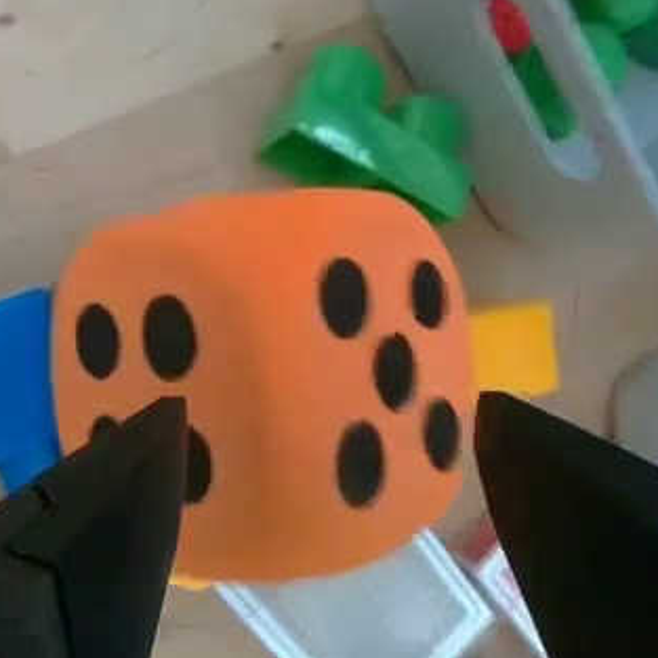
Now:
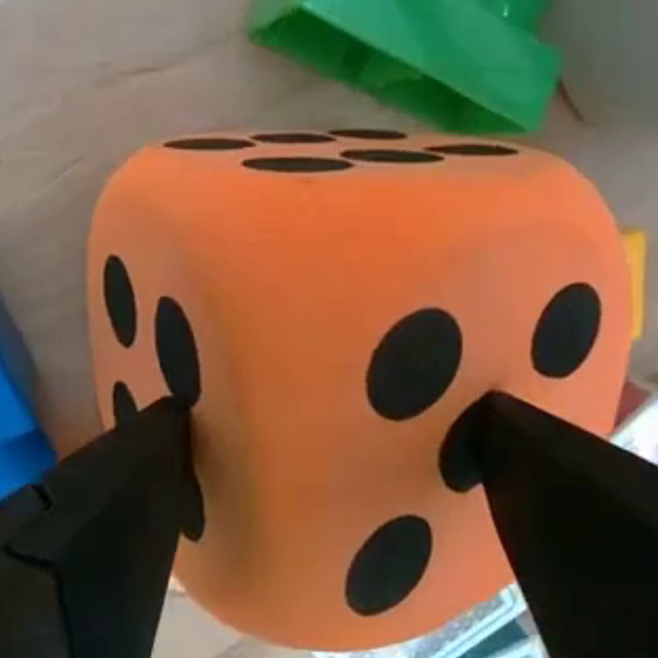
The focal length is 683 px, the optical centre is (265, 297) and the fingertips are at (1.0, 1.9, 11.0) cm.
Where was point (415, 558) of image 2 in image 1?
[377, 457]
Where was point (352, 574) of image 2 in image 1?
[340, 467]
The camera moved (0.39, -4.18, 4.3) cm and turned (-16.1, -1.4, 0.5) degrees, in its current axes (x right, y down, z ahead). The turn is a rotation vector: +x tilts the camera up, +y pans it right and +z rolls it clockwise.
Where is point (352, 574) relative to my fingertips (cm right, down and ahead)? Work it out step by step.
Same point in image 1: (340, 467)
Lens distortion: small
Without the rotation = (340, 467) rotated by (16.1, 1.4, -0.5) degrees = (355, 271)
Parallax in y = 271 - 574 = -303 px
Pixels from centre = 271 - 297 = -26 px
Depth = (focal length * move down - pixels from centre * move ahead) / parallax = (683 * (-4.18) - (-26) * 4.3) / (-303) = (-2854.94 - (-111.8)) / (-303) = -2743.14 / (-303) = 9.1 cm
Right of the camera = (x - centre x) * depth / focal length = (352 - 265) * 9.1 / 683 = 1.2 cm
Down from the camera = (y - centre y) * depth / focal length = (574 - 297) * 9.1 / 683 = 3.7 cm
Offset = (right, down, depth) - fingertips = (1.2, 3.7, 9.1) - (1.0, 1.9, 11.0) = (0.2, 1.8, -1.9) cm
Is that point where the fingertips would close? maybe
